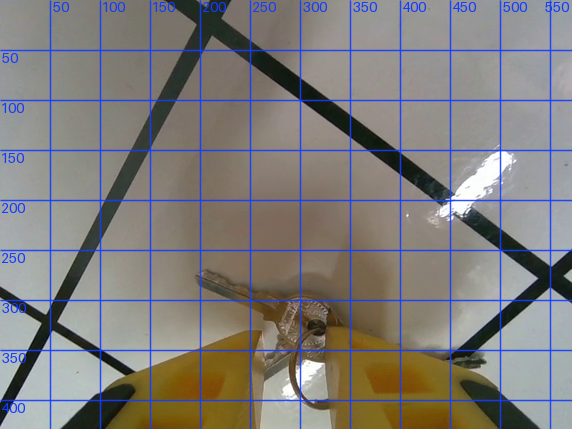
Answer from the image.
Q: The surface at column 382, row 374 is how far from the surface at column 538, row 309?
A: 4.9 cm
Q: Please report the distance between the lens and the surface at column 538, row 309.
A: 8.9 cm
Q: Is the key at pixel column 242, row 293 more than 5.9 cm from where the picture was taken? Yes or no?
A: yes
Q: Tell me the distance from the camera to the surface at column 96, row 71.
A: 8.3 cm
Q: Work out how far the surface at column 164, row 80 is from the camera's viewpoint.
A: 8.2 cm
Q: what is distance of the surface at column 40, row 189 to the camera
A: 9.4 cm
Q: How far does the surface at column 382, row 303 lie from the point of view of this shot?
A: 9.3 cm
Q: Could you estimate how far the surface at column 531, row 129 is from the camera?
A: 7.6 cm
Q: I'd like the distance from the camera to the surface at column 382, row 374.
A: 7.0 cm
